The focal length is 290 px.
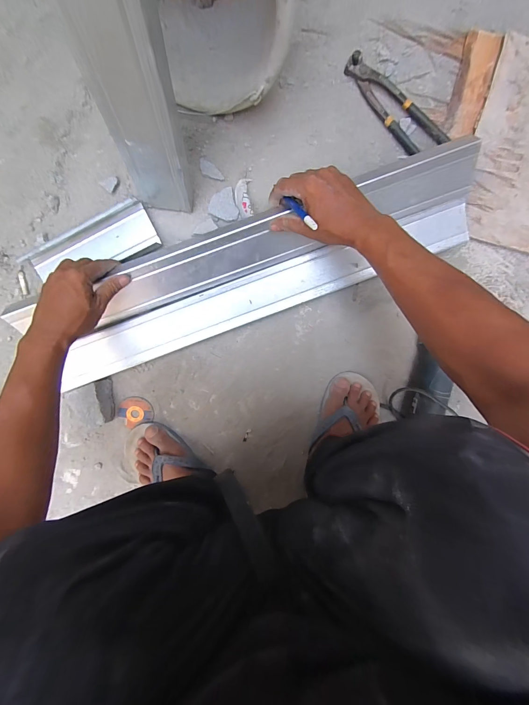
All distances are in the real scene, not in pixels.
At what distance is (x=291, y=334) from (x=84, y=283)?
331 millimetres

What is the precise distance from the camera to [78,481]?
0.576 meters

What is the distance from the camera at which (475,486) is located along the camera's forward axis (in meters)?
0.148

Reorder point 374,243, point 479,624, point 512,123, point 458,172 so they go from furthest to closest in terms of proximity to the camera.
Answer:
point 512,123
point 458,172
point 374,243
point 479,624

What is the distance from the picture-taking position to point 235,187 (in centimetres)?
49.1

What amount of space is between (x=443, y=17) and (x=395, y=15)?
82mm

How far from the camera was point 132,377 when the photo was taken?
54.6 centimetres

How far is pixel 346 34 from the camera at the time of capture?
0.472 metres

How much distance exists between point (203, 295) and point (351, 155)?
348mm

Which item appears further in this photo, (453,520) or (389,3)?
(389,3)

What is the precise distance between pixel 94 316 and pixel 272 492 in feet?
1.485

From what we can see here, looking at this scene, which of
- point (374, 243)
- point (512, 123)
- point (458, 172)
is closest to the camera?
point (374, 243)

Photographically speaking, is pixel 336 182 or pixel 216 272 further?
pixel 216 272

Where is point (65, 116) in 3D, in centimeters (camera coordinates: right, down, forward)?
(-31.8, -37.7, 47.1)

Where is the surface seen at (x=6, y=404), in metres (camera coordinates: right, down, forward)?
(-0.292, 0.058, 0.333)

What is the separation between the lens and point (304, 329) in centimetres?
54.3

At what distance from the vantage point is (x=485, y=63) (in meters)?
0.479

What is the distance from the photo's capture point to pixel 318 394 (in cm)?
56.0

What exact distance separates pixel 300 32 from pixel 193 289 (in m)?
0.443

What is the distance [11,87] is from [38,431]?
0.536 m

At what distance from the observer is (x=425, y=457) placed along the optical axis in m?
0.178

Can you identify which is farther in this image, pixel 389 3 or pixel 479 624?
pixel 389 3

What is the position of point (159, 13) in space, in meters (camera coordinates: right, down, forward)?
(-0.152, -0.489, 0.425)
